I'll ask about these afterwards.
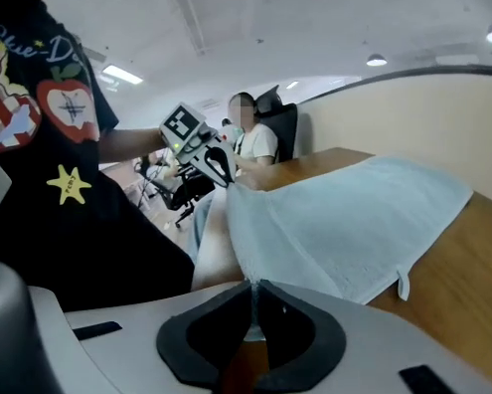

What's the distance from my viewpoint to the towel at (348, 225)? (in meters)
0.179 m

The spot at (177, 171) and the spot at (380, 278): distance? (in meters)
1.749 m

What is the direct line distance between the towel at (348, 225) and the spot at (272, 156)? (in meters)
0.734 m

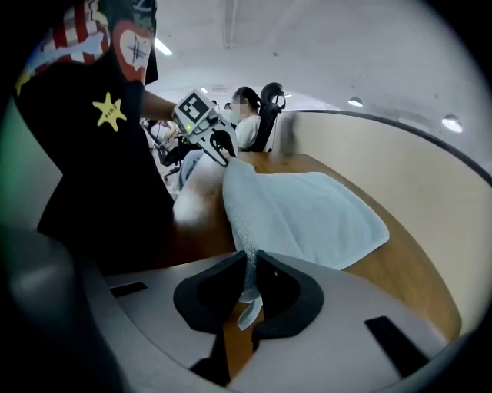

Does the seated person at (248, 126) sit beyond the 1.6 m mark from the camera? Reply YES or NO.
NO

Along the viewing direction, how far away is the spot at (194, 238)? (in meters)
0.169 m

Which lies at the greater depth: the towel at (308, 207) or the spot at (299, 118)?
the spot at (299, 118)

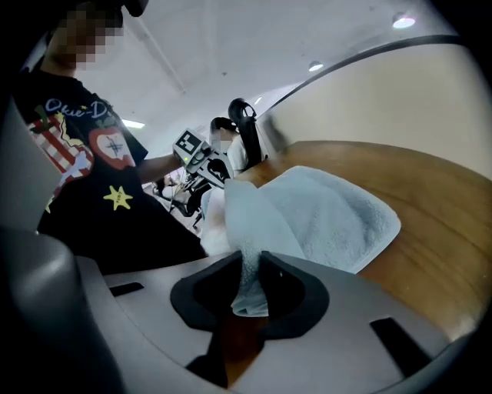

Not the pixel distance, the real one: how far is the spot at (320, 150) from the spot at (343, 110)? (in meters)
0.168 m

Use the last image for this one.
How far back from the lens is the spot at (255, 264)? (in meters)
0.100 m

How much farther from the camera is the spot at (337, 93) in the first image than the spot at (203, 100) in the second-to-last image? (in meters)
0.292 m

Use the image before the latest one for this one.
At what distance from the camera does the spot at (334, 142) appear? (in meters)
0.431 m

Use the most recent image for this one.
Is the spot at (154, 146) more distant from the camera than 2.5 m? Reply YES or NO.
YES

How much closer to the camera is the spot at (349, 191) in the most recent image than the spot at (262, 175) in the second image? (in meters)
0.187 m

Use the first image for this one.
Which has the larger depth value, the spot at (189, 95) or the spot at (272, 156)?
the spot at (189, 95)

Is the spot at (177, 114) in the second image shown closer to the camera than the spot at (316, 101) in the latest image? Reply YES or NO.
YES

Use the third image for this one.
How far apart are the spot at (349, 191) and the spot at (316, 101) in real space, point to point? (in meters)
0.423 m

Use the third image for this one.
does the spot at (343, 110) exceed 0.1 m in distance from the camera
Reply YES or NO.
YES

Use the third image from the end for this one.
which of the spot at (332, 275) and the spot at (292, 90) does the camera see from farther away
the spot at (292, 90)

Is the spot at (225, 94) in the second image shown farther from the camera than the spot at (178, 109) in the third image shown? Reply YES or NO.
YES

